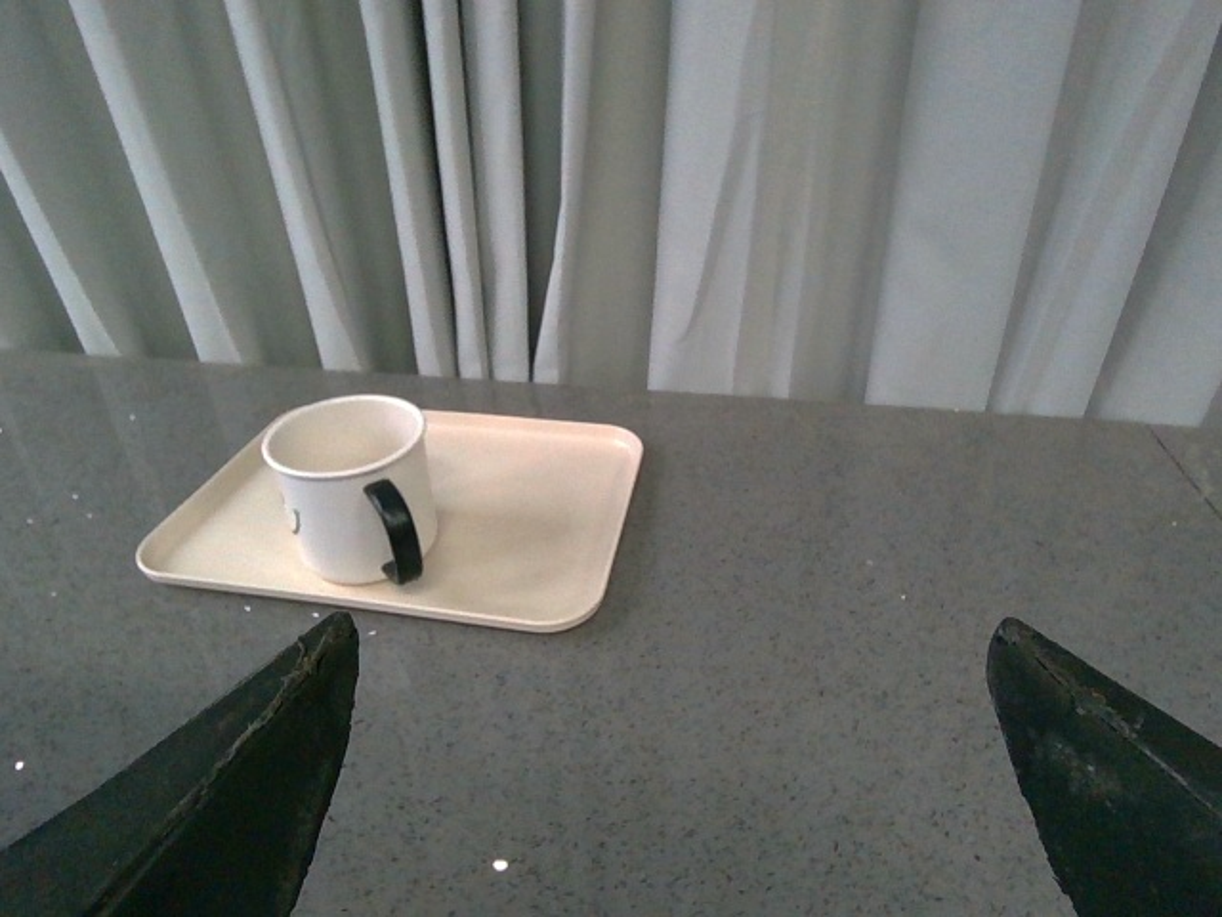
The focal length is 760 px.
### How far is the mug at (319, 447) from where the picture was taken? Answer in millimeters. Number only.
475

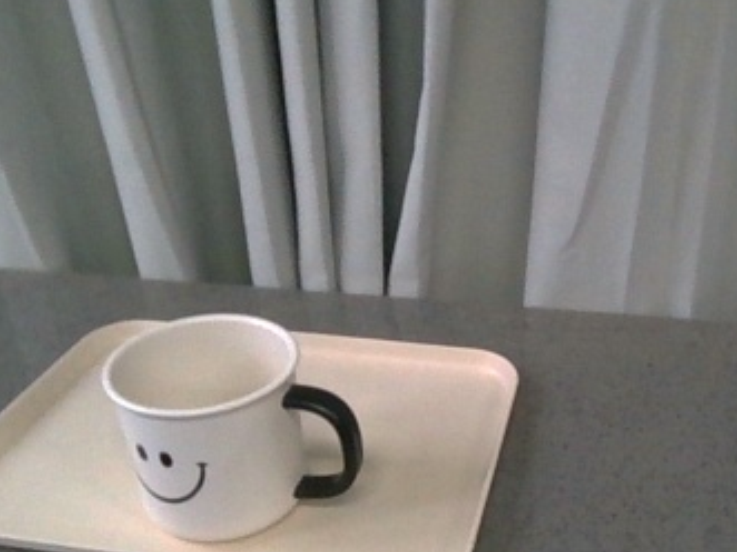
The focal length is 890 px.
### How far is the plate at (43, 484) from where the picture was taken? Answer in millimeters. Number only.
494

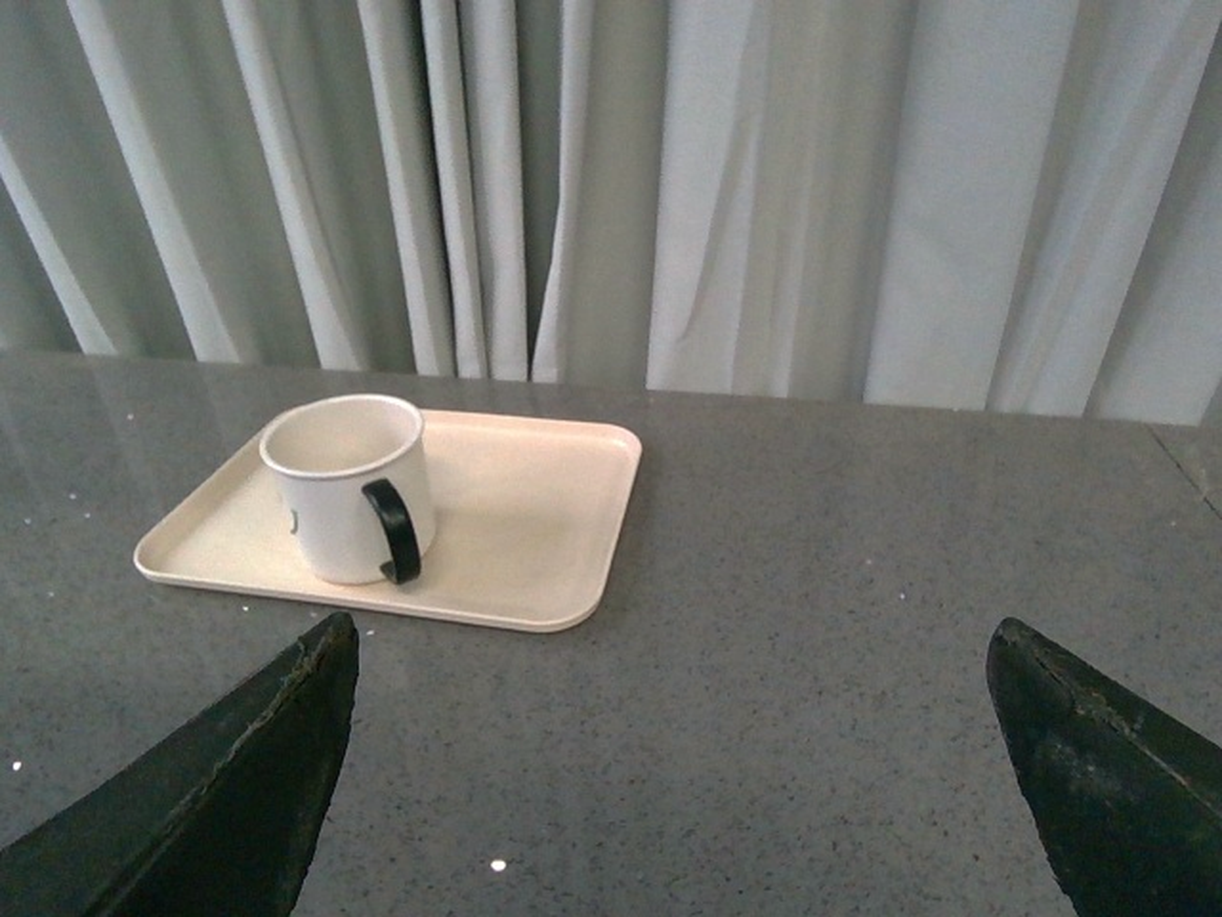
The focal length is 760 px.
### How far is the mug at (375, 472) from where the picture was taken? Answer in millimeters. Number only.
418

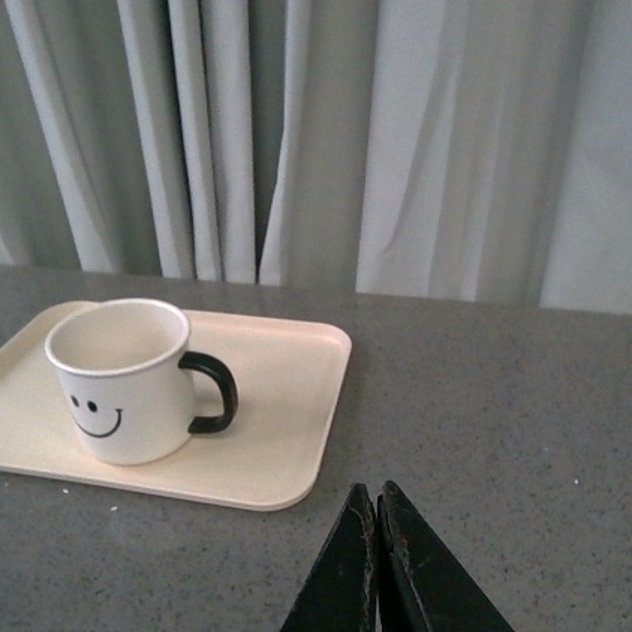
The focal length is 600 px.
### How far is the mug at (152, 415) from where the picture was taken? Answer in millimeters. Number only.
391

